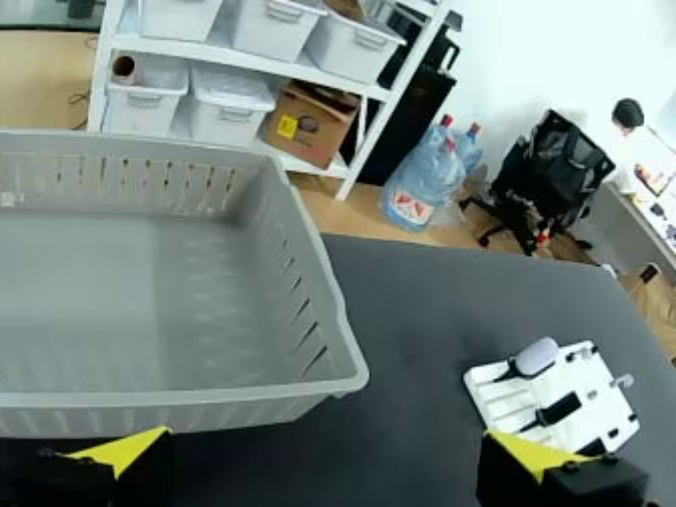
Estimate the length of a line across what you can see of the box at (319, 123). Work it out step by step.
Physical span: about 30.3 cm
Edge pixels: (277, 104), (345, 135)
Span in the image = sqrt((345 - 277)^2 + (135 - 104)^2) = 75 px
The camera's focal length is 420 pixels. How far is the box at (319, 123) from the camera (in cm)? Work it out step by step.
Distance from the camera = focal length * physical span / span in the image = 420 * 30.3 / 75 = 169.7 cm
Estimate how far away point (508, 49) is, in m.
1.972
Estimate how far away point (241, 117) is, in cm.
148.9
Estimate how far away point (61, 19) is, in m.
2.118
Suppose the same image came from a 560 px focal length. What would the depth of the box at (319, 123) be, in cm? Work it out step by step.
Distance from the camera = focal length * physical span / span in the image = 560 * 30.3 / 75 = 226.2 cm
